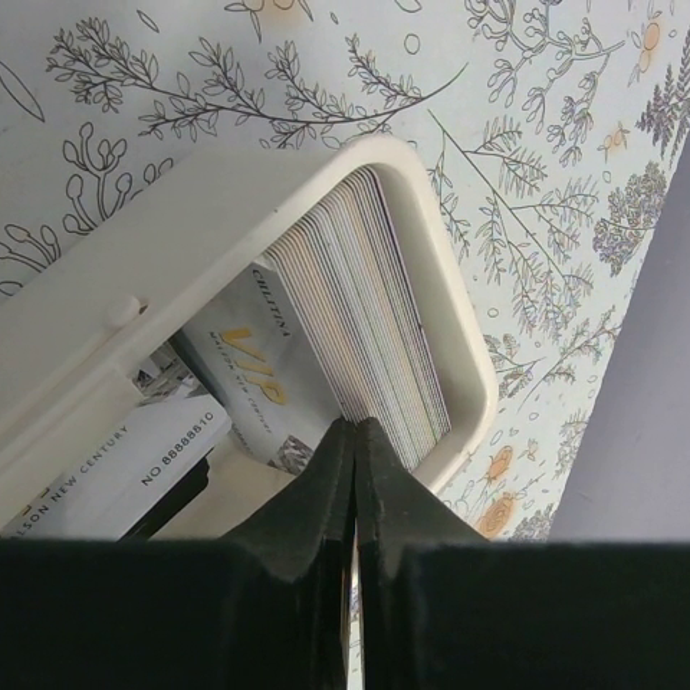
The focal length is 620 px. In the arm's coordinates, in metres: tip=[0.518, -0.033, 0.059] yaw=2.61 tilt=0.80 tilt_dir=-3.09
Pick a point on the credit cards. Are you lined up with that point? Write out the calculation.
Credit cards: at (375, 309)
Where the gripper would land if it went straight down: (238, 352)
Error right in the image ≈ 0.002 m
Error up in the image ≈ 0.032 m
Image right, in the arm's axes = (cos(yaw), sin(yaw)) = (cos(2.61), sin(2.61)) = (-0.862, 0.507)
Image up, in the arm's axes = (-sin(yaw), cos(yaw)) = (-0.507, -0.862)
Move = error right × image right + error up × image up = 0.002 × (-0.862, 0.507) + 0.032 × (-0.507, -0.862) = (-0.018, -0.027) m
Target = tip + move = (0.518, -0.033) + (-0.018, -0.027) = (0.500, -0.060) m
Distance to move = √((-0.018)² + (-0.027)²) = 0.032 m
Lined up (within 0.02 m)? 0.032 ≥ 0.02, so no
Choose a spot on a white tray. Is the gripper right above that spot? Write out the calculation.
White tray: at (174, 245)
Where the gripper would land if it went straight down: (238, 352)
Error right in the image ≈ -0.032 m
Error up in the image ≈ 0.049 m
Image right, in the arm's axes = (cos(yaw), sin(yaw)) = (cos(2.61), sin(2.61)) = (-0.862, 0.507)
Image up, in the arm's axes = (-sin(yaw), cos(yaw)) = (-0.507, -0.862)
Move = error right × image right + error up × image up = -0.032 × (-0.862, 0.507) + 0.049 × (-0.507, -0.862) = (0.003, -0.058) m
Target = tip + move = (0.518, -0.033) + (0.003, -0.058) = (0.521, -0.091) m
Distance to move = √(0.003² + (-0.058)²) = 0.058 m
Lined up (within 0.02 m)? 0.058 ≥ 0.02, so no
